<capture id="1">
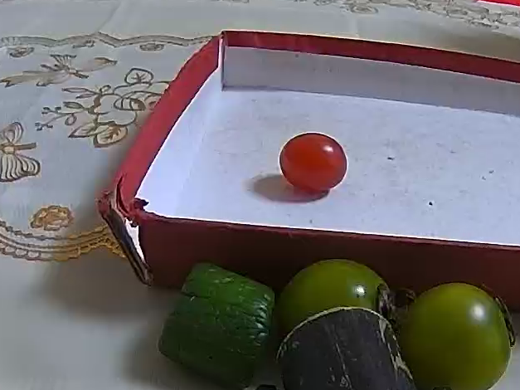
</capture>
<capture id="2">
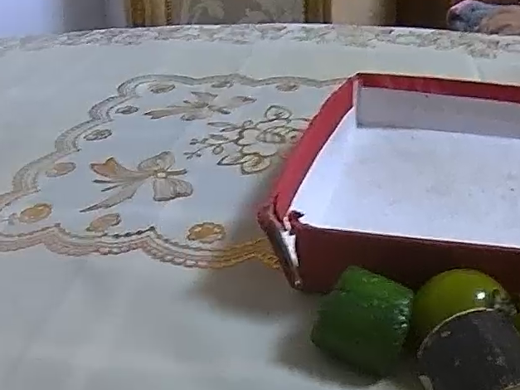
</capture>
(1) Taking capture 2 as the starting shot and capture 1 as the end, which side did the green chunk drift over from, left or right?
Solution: right
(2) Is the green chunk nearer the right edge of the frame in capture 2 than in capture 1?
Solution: yes
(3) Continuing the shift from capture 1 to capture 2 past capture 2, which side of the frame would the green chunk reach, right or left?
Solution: right
